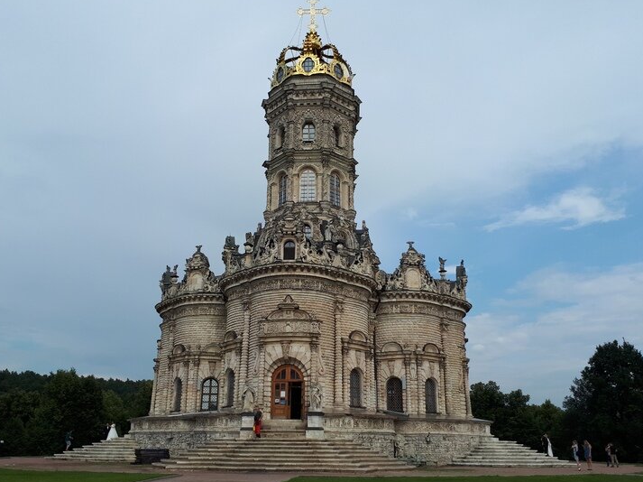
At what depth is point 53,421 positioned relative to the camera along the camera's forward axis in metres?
57.2

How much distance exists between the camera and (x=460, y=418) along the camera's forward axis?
41592mm

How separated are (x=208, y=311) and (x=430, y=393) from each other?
16055 millimetres

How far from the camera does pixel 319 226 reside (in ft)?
136

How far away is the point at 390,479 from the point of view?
22.7 meters

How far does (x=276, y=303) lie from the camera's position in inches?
1390

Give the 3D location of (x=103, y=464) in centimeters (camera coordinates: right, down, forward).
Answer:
(-1255, 1284, 3542)

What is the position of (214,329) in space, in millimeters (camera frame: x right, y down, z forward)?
(-7353, 6087, 42374)

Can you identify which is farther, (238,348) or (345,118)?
(345,118)

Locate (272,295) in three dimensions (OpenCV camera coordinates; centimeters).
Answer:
(-279, 313, 3553)

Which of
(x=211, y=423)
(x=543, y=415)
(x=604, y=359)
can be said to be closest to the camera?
(x=211, y=423)

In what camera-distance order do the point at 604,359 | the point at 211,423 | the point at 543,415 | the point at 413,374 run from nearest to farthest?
the point at 211,423 < the point at 413,374 < the point at 604,359 < the point at 543,415

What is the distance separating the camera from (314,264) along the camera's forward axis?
35641 millimetres

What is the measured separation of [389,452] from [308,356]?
7078mm

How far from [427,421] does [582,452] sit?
2161 centimetres

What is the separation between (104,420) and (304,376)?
35.6 m

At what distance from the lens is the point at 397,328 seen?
42134mm

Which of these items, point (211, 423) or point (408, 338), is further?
point (408, 338)

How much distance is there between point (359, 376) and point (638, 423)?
25.2 m

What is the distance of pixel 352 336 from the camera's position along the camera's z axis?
37061 millimetres

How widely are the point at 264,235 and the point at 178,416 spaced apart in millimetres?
13203

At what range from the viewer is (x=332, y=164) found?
1786 inches

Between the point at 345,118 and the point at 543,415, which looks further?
the point at 543,415
